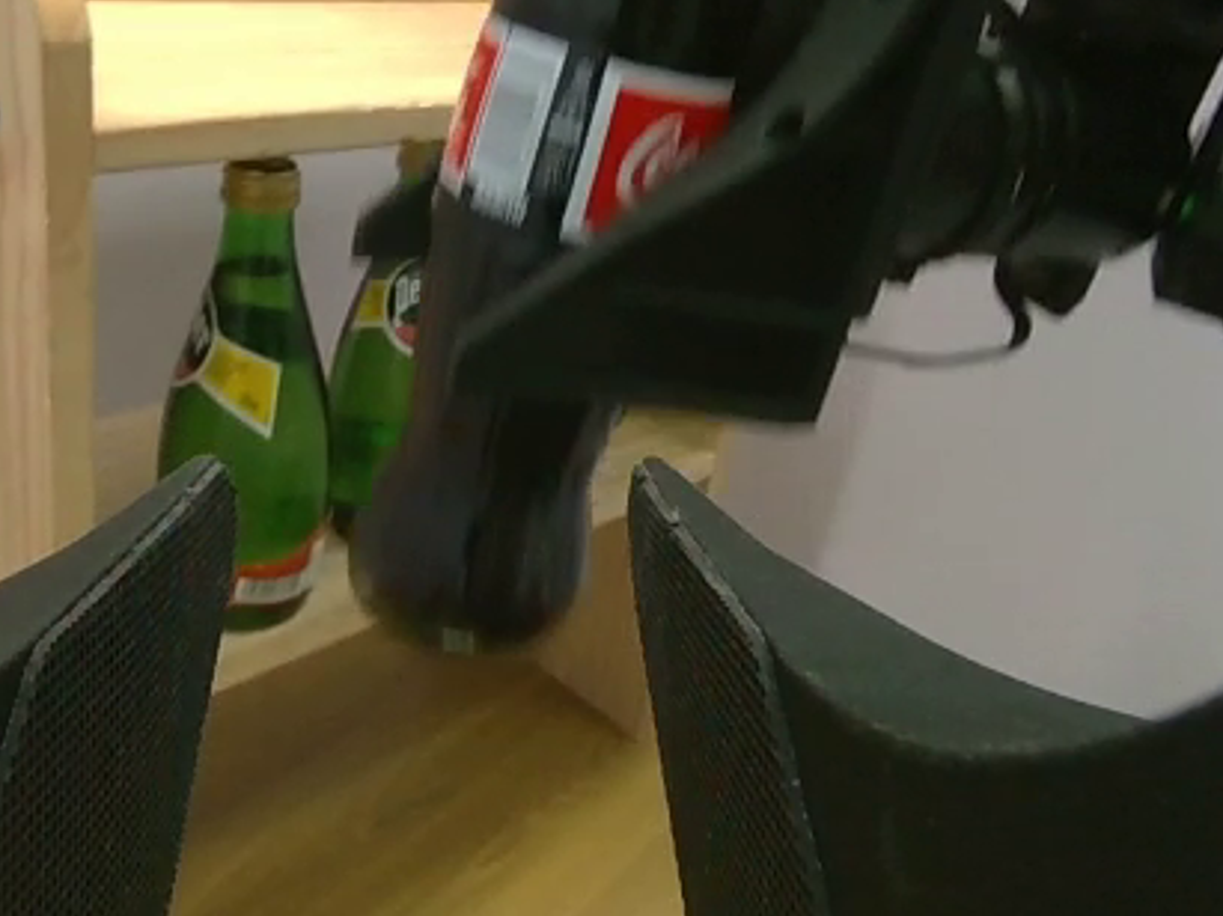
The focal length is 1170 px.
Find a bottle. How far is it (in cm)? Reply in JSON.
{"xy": [245, 408], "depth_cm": 42.6}
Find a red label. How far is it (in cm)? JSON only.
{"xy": [656, 117], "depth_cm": 23.7}
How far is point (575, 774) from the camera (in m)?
0.714
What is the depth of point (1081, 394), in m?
0.690
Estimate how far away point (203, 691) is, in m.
0.133
